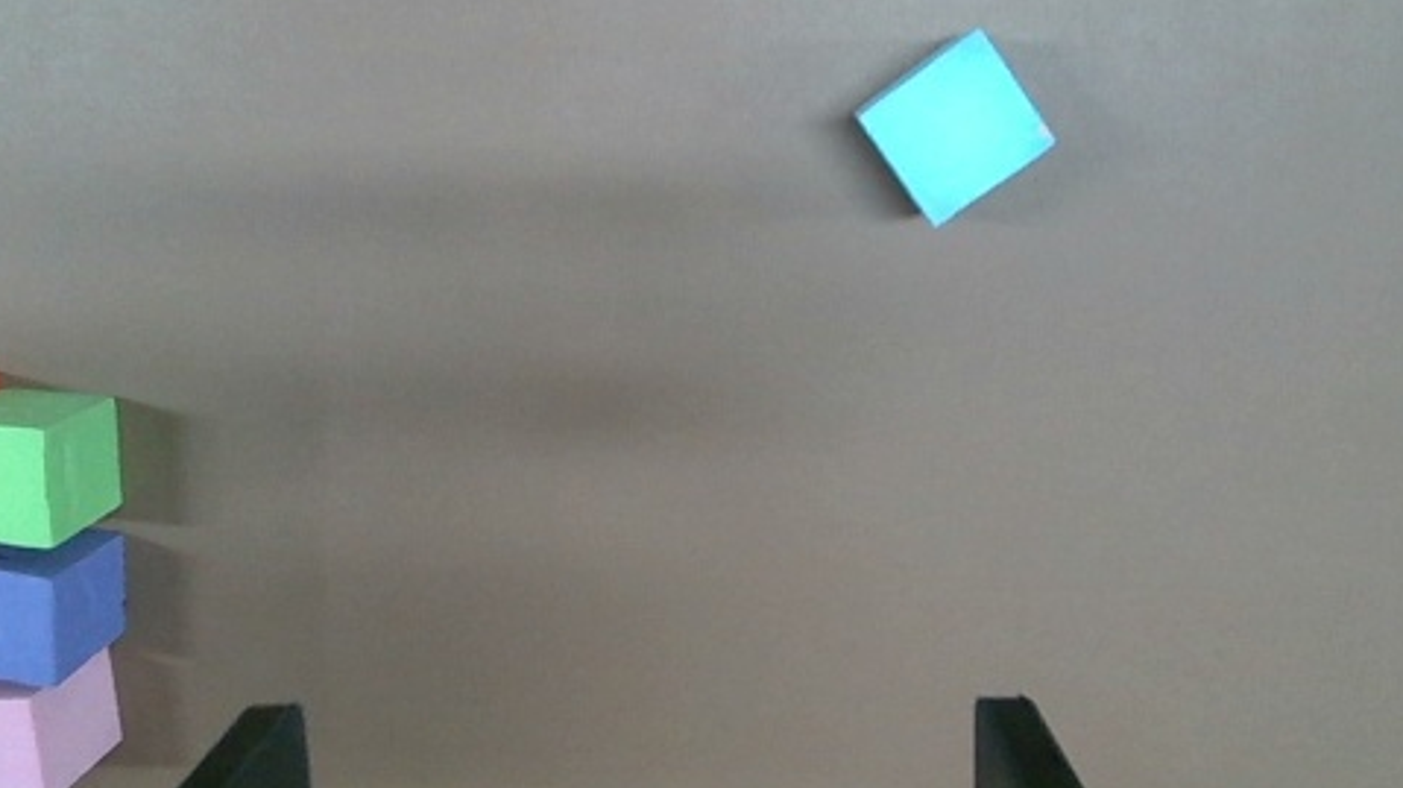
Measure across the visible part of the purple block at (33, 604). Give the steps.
Physical size: about 6.4 cm
Opposite edges: (31, 551), (36, 683)
Size in the image = sqrt((36 - 31)^2 + (683 - 551)^2) = 132 px
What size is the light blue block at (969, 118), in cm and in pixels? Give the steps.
Physical size: about 6.1 cm
Opposite edges: (894, 169), (1018, 86)
Size in the image = sqrt((1018 - 894)^2 + (169 - 86)^2) = 149 px
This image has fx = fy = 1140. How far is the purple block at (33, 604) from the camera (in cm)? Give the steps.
Distance = focal length * physical size / size in the image = 1140 * 6.4 / 132 = 55.3 cm
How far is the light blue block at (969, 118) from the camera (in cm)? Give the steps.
Distance = focal length * physical size / size in the image = 1140 * 6.1 / 149 = 46.7 cm
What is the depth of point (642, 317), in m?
0.56
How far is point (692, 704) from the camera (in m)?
0.59
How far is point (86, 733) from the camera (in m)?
0.59
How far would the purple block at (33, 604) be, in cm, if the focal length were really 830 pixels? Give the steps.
Distance = focal length * physical size / size in the image = 830 * 6.4 / 132 = 40.2 cm
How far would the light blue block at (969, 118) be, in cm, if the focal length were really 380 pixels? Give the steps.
Distance = focal length * physical size / size in the image = 380 * 6.1 / 149 = 15.6 cm
